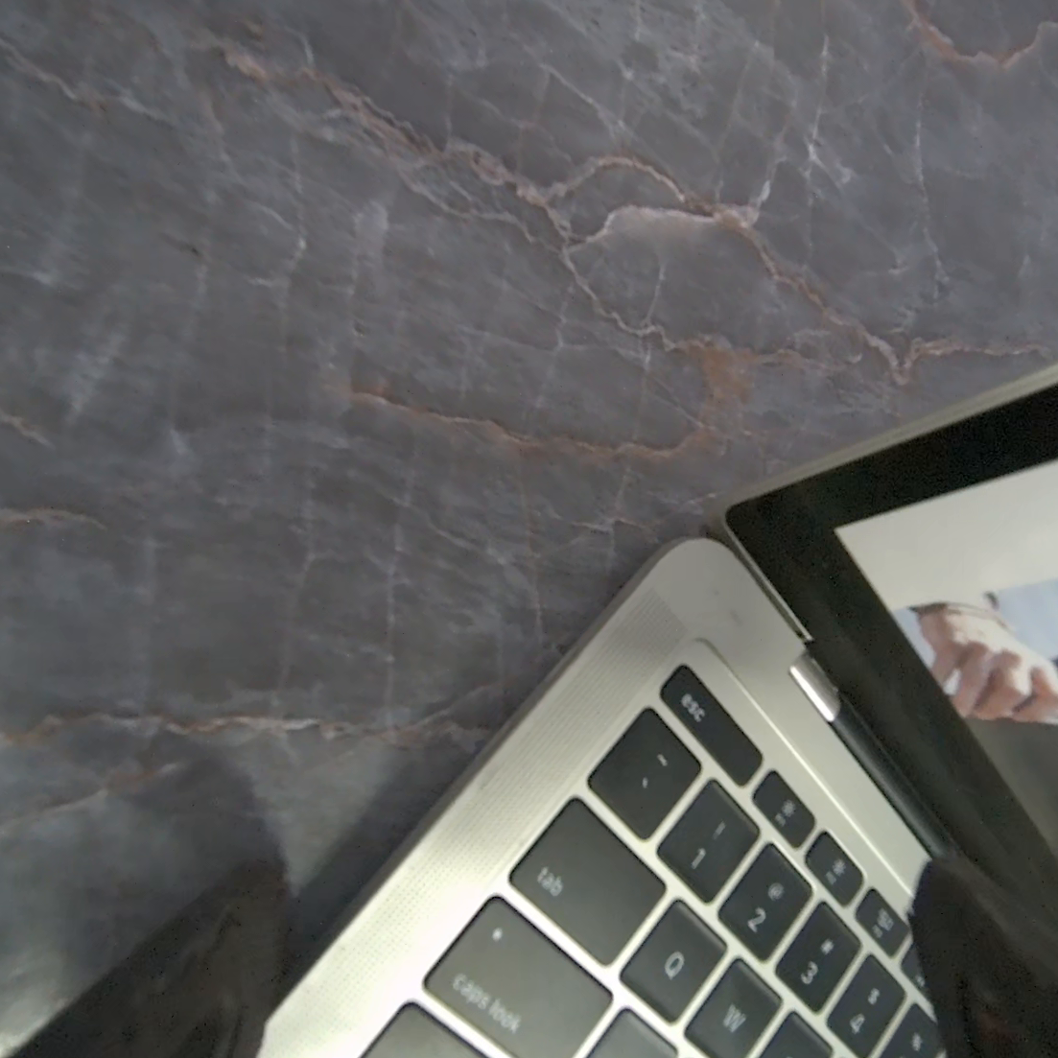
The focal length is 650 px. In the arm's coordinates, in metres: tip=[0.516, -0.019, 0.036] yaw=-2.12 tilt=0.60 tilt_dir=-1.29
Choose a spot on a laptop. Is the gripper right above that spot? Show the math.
Laptop: pixel (626, 940)
Spot straight below the gripper: (557, 860)
Error right in the image ~ 0.012 m
Error up in the image ~ -0.015 m
Image right, in the arm's axes = (cos(yaw), sin(yaw)) = (cos(-2.12), sin(-2.12)) = (-0.522, -0.853)
Image up, in the arm's axes = (-sin(yaw), cos(yaw)) = (0.853, -0.522)
Move = error right * image right + error up * image up = 0.012 * (-0.522, -0.853) + (-0.015) * (0.853, -0.522) = (-0.019, -0.002) m
New position = tip + move = (0.516, -0.019) + (-0.019, -0.002) = (0.497, -0.021) m
Length of the move = sqrt((-0.019)**2 + (-0.002)**2) = 0.019 m
Lined up (within 0.02 m)? 0.019 < 0.02, so yes
